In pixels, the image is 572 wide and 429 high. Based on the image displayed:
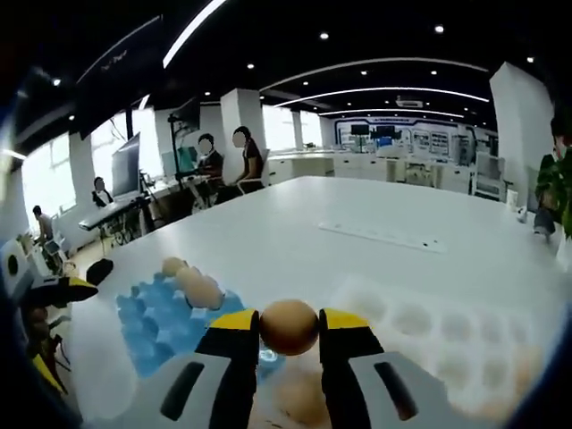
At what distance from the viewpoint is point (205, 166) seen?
90.74 inches

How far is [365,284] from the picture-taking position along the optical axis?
0.653 ft

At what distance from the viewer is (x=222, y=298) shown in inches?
7.61

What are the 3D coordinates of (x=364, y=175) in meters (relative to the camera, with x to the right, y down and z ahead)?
(1.070, -0.659, 2.492)

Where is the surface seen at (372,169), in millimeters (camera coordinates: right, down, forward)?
(1150, -727, 2369)

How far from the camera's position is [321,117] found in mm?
6296

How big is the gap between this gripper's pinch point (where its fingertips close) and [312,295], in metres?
0.123

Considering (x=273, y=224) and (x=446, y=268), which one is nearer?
(x=446, y=268)

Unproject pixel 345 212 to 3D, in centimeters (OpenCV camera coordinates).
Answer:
(15.7, -2.7, 51.3)

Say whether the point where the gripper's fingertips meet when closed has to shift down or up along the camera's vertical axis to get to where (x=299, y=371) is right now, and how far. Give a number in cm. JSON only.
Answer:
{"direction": "down", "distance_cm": 5.9}

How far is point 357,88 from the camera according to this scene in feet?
14.173

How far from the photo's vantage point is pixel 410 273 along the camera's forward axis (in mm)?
246

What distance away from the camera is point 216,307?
183mm

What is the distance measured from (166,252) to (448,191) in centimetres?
107.4

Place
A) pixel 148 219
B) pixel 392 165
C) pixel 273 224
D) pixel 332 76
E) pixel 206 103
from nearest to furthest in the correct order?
pixel 273 224 < pixel 148 219 < pixel 392 165 < pixel 332 76 < pixel 206 103

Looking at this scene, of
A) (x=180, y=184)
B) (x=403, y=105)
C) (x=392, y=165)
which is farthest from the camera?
(x=403, y=105)

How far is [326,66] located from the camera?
120.19 inches

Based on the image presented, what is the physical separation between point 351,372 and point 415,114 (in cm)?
812.7

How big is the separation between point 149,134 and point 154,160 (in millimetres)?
687

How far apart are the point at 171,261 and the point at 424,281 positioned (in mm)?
386

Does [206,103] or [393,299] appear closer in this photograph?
[393,299]

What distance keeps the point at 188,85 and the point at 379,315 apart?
4.843m

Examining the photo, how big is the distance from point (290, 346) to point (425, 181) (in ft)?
19.624

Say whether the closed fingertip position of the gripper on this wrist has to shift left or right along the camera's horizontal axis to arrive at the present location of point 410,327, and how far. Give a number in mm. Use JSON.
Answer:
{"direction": "right", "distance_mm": 104}

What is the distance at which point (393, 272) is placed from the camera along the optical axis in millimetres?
257

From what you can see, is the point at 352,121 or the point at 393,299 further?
the point at 352,121

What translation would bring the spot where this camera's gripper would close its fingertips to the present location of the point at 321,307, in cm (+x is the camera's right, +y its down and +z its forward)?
(2.9, 5.2, 9.2)
